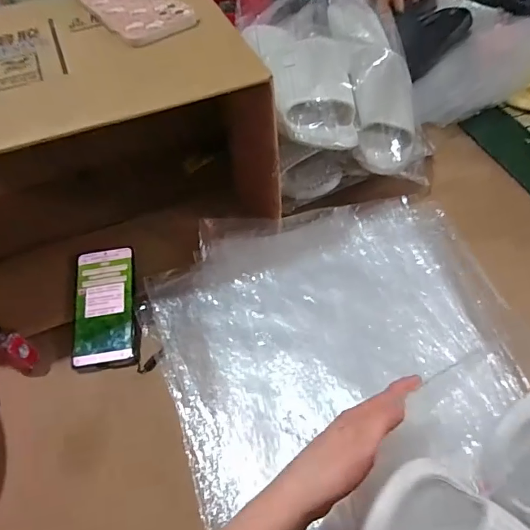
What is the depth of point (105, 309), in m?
0.555
